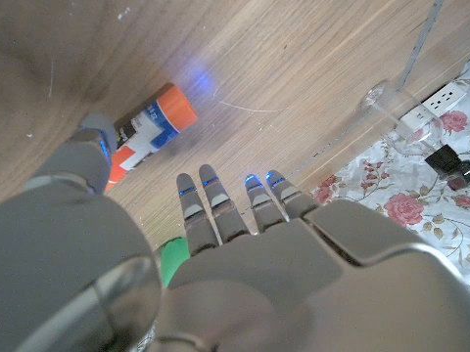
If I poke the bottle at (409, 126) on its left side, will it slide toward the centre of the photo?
No.
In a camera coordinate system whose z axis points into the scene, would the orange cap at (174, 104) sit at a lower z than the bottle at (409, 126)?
Yes.
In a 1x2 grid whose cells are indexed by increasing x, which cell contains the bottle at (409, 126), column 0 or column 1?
Column 1.
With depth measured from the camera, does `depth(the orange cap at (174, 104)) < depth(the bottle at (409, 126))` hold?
Yes.
